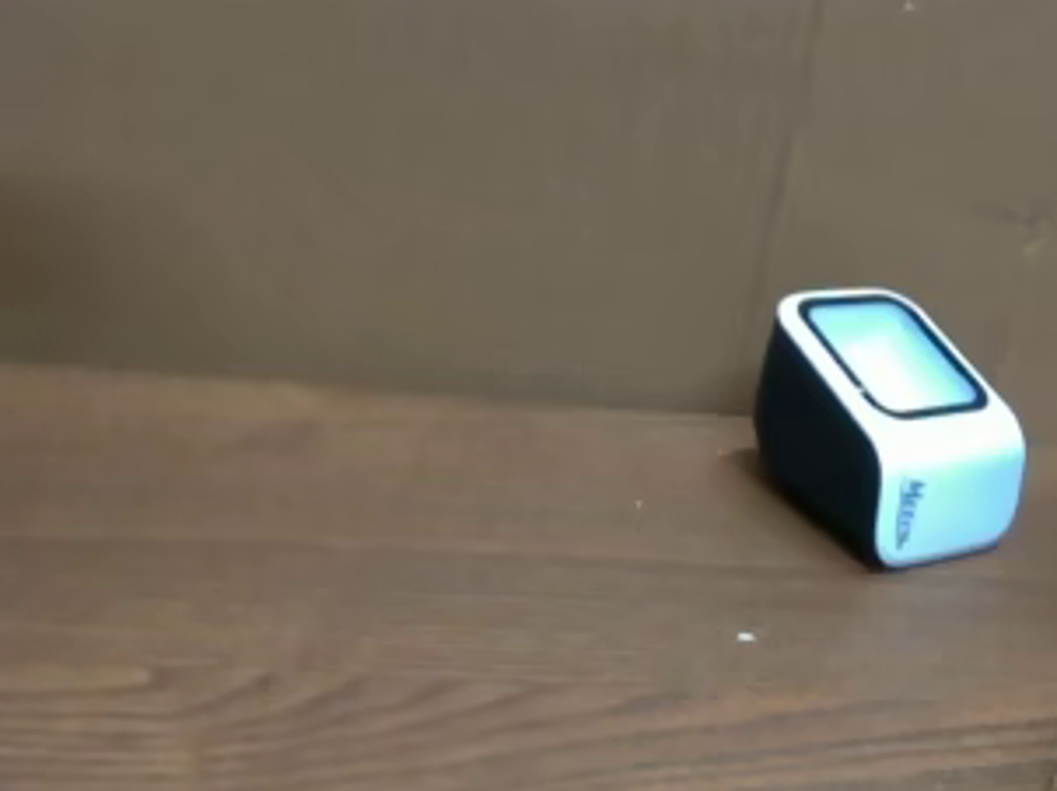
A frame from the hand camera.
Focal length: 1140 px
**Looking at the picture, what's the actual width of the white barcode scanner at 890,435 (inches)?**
6 inches

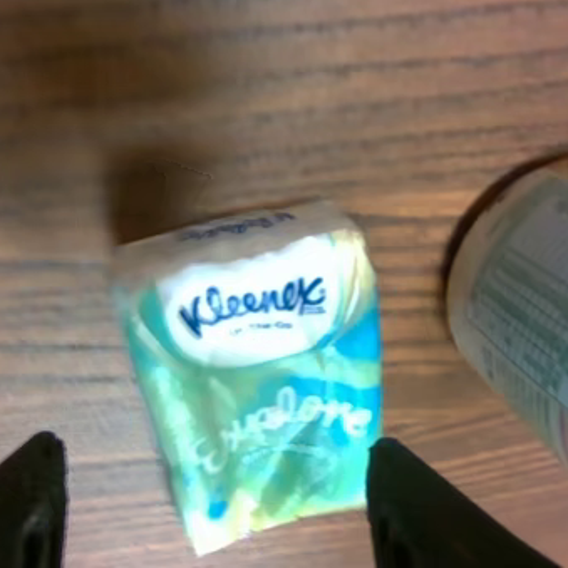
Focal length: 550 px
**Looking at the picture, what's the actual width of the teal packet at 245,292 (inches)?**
2 inches

